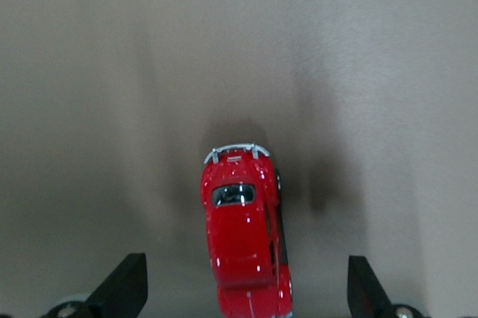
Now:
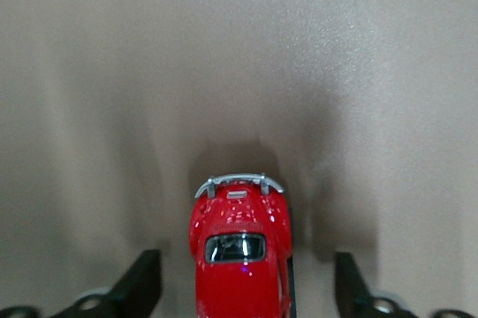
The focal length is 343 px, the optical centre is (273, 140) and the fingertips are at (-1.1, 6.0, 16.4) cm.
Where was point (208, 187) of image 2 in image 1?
[213, 155]
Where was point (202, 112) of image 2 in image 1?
[207, 98]
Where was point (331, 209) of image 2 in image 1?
[310, 171]
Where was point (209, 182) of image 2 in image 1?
[214, 151]
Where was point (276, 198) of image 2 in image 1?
[264, 160]
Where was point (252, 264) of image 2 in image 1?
[245, 204]
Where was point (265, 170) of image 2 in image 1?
[255, 140]
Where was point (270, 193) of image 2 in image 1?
[259, 157]
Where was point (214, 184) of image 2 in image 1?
[217, 152]
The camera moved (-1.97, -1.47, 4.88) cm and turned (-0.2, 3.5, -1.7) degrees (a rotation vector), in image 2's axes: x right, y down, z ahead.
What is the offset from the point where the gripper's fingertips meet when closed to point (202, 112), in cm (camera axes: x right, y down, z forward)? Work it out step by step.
In image 1: (207, 98)
Lens distortion: small
Corrected for the turn = (207, 98) rotated by (0.2, -3.5, 1.7) degrees = (186, 94)
Shift in y = 94 - 112 = -18 px
Pixels from centre = 94 - 140 = -46 px
Depth = (focal length × move down - pixels from centre × move ahead) / shift = (343 × (-1.47) - (-46) × 4.88) / (-18) = (-504.21 - (-224.48)) / (-18) = -279.73 / (-18) = 15.5 cm
Right of the camera = (x - centre x) × depth / focal length = (202 - 273) × 15.5 / 343 = -3.2 cm
Down from the camera = (y - centre y) × depth / focal length = (112 - 140) × 15.5 / 343 = -1.3 cm
Offset = (right, down, depth) - fingertips = (-3.2, -1.3, 15.5) - (-1.1, 6.0, 16.4) = (-2.1, -7.3, -0.9) cm
Would closing now pinch that exact spot? no
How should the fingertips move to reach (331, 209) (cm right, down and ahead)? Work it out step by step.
In image 1: (310, 171)
Lens distortion: small
Corrected for the turn = (310, 171) rotated by (0.2, -3.5, 1.7) degrees = (288, 170)
Shift in x = 288 - 331 = -43 px
Pixels from centre = 288 - 273 = 15 px
Depth = (focal length × move right - pixels from centre × move ahead) / shift = (343 × (-1.97) - 15 × 4.88) / (-43) = (-675.71 - 73.2) / (-43) = -748.91 / (-43) = 17.4 cm
Right of the camera = (x - centre x) × depth / focal length = (331 - 273) × 17.4 / 343 = 2.9 cm
Down from the camera = (y - centre y) × depth / focal length = (209 - 140) × 17.4 / 343 = 3.5 cm
Offset = (right, down, depth) - fingertips = (2.9, 3.5, 17.4) - (-1.1, 6.0, 16.4) = (4.0, -2.5, 1.0) cm
Would closing now pinch that exact spot? no
